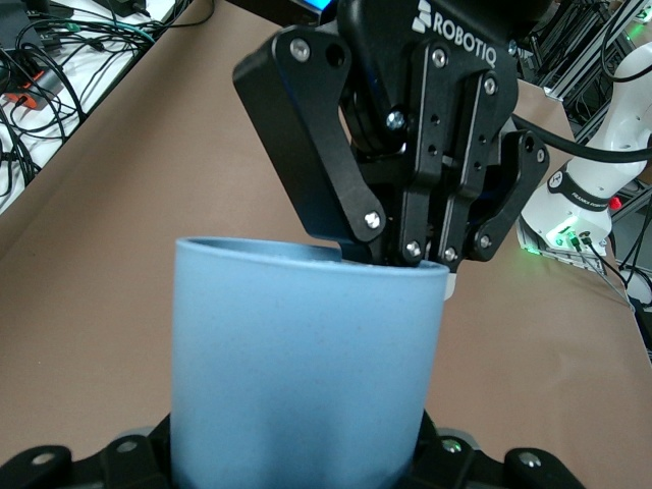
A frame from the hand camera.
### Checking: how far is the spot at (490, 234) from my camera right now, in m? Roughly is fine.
0.16

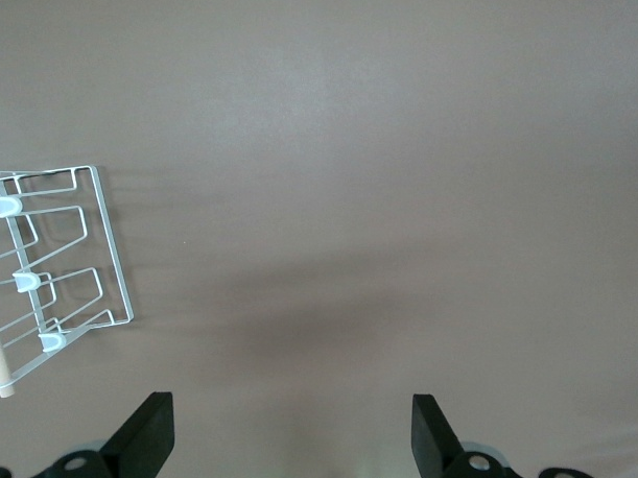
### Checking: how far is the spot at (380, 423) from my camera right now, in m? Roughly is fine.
0.63

